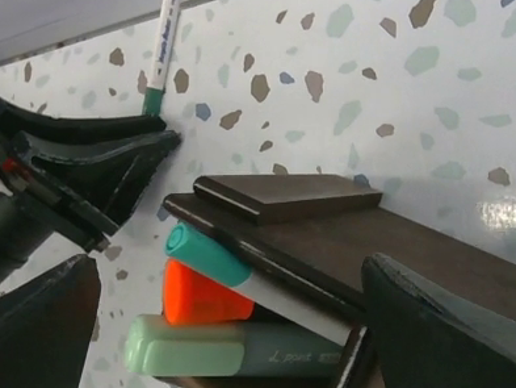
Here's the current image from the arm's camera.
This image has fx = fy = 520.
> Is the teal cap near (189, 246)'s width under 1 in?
yes
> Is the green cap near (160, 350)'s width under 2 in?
yes
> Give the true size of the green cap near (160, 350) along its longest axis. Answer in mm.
47
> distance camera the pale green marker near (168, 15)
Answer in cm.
39.8
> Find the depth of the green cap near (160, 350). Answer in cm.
19.0
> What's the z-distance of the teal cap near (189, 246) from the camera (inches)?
6.8
